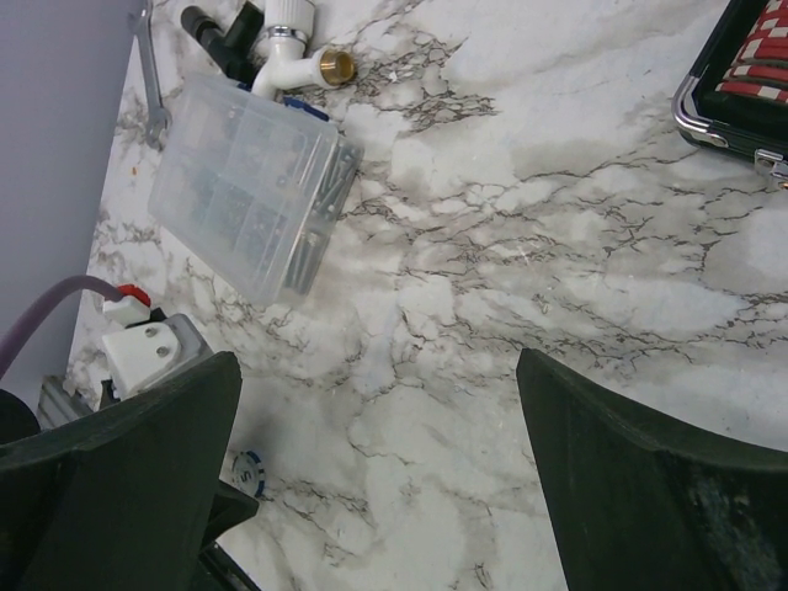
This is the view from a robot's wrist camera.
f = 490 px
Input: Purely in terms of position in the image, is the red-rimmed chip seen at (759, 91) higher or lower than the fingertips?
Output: higher
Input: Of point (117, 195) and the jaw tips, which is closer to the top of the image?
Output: point (117, 195)
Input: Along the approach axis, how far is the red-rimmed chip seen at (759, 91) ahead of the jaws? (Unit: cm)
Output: 8.1 centimeters
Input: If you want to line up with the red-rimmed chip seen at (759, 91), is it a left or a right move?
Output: right
